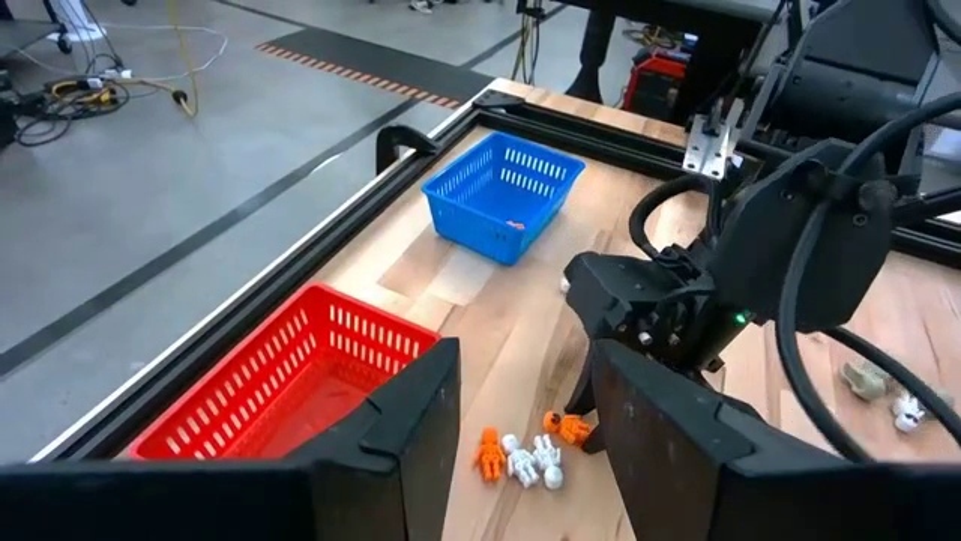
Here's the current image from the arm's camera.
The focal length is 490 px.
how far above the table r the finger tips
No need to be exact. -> 9 inches
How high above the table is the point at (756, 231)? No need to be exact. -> 8 inches
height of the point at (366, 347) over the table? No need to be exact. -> 1 inch
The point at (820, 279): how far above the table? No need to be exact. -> 8 inches
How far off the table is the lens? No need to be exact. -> 13 inches
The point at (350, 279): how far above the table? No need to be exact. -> 0 inches
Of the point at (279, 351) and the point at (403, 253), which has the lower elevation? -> the point at (403, 253)
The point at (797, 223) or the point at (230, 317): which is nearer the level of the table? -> the point at (230, 317)
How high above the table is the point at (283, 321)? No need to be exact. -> 2 inches
